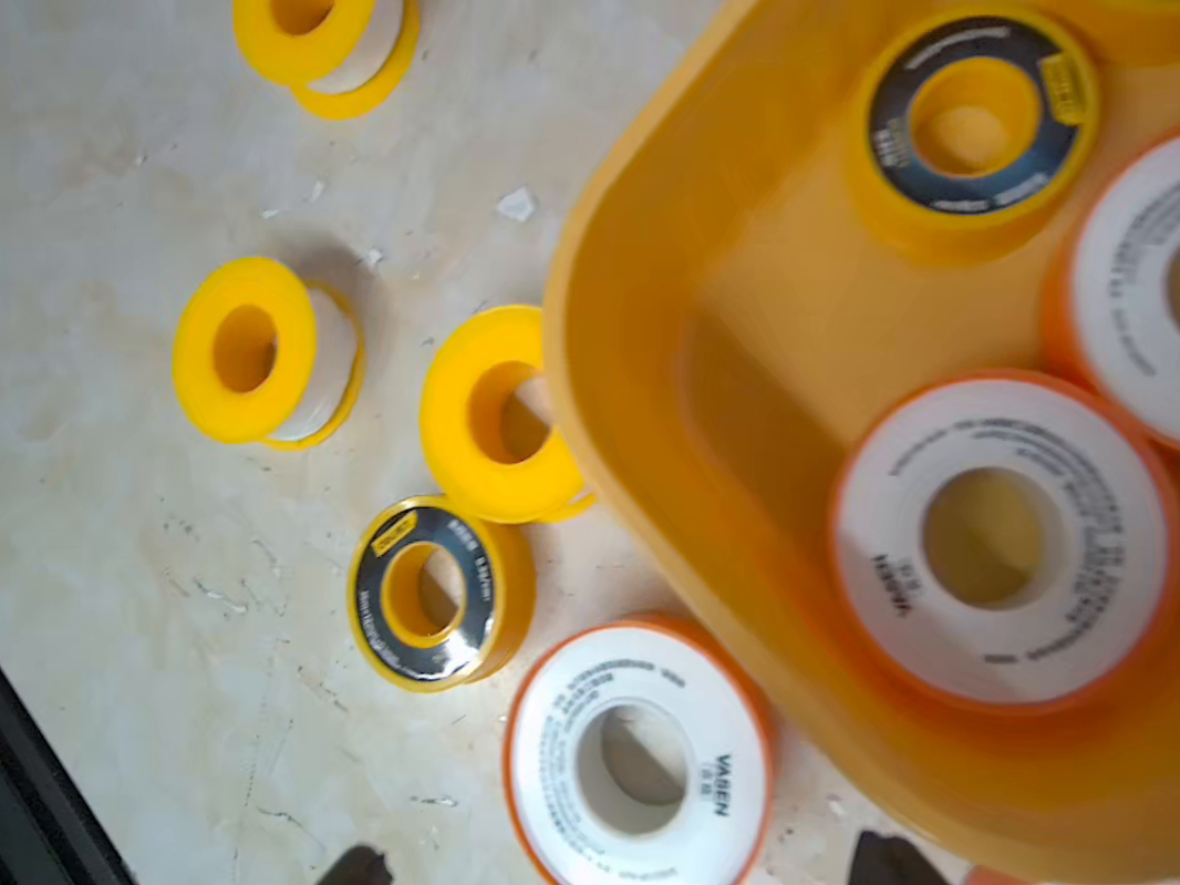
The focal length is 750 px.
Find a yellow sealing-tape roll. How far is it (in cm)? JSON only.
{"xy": [268, 361], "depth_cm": 25.8}
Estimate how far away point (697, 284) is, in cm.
21.5
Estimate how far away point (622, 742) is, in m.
0.219
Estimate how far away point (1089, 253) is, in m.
0.169
